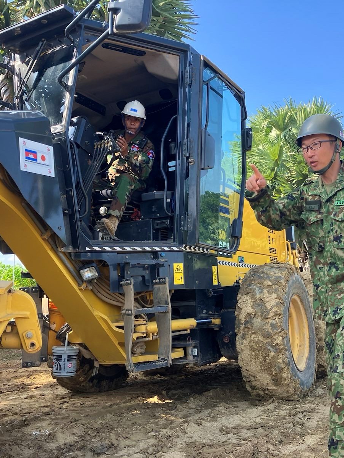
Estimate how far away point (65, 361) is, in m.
3.928
